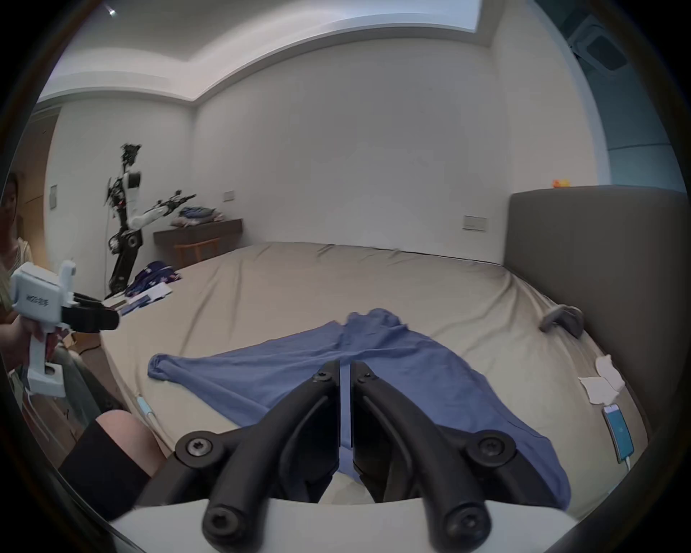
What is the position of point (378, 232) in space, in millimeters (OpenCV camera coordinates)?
(230, -313, 1410)

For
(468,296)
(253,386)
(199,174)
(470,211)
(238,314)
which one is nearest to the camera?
(253,386)

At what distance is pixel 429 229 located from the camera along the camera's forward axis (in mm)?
1293

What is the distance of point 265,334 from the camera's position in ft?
1.54

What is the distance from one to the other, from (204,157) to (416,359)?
2628mm

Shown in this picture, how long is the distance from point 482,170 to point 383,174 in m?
0.69

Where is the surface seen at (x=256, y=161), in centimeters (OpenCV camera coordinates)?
(-78.7, -101.8, 151.1)

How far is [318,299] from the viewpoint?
2.204ft

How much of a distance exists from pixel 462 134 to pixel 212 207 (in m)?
2.37

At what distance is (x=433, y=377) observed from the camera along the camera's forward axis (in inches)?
13.25

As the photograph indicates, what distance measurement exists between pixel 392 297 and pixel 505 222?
1109 mm

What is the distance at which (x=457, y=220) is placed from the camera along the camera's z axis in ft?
3.97

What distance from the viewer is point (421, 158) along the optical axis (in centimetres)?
115.6

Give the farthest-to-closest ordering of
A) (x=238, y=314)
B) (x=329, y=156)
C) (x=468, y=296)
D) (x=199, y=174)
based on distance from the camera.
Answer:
(x=199, y=174) → (x=329, y=156) → (x=468, y=296) → (x=238, y=314)

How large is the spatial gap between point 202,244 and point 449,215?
1.85 meters

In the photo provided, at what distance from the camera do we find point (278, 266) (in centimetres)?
101.8

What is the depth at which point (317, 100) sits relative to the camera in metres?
1.19

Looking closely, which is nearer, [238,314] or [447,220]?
[238,314]

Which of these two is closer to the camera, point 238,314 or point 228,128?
point 238,314

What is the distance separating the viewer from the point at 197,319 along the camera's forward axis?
504 millimetres

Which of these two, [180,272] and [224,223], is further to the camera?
[224,223]

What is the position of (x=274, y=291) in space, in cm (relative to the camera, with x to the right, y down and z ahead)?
(-26.4, 5.2, 72.8)

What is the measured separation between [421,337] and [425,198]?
3.546 ft
